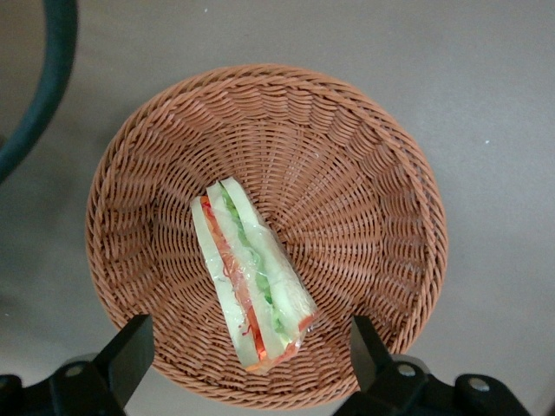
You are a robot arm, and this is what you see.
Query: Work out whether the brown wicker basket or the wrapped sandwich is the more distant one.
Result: The brown wicker basket
